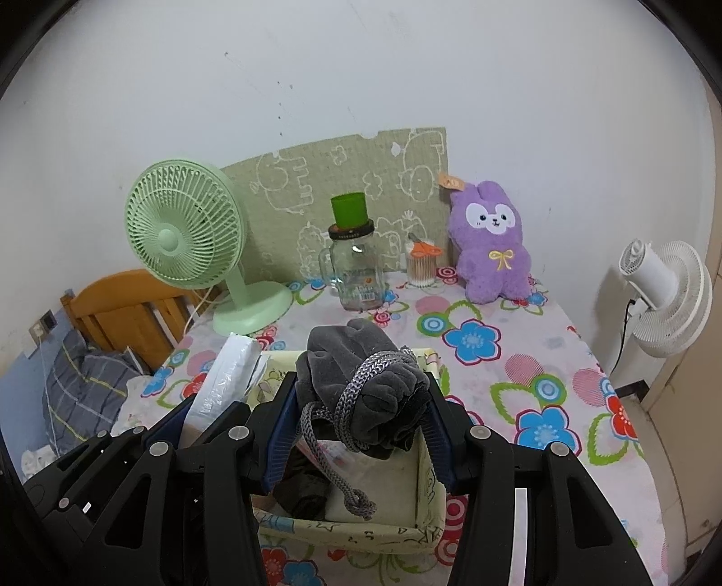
Q1. What is the Euclidean distance between the dark cloth located at <303, 487> and the purple plush rabbit located at <492, 244>?
A1. 16.2 in

Q2. What's the length of the vector from the wooden bed headboard located at <122, 311> to the counter located at <519, 361>?
A2. 41.6 in

Q3. Which is the more faraway one, the dark cloth located at <303, 487> or the counter located at <519, 361>?
A3. The counter

Q4. I want to know how far the green desk fan located at <190, 235> is from the camera.
A4. 12.5 in

Q5. how far between the point at <309, 199> and the green cup located at <349, 210>
A5. 6.4 in

Q6. i need the depth for the green cup located at <349, 210>
A6. 15.2 in

Q7. Which is closer to where the photo was taken from, the purple plush rabbit located at <492, 244> or the point at <355, 517>?
A7. The point at <355, 517>

Q8. Is the wooden bed headboard located at <122, 311> nearer to the point the photo was taken from than the point at <207, 187>?
A8. No

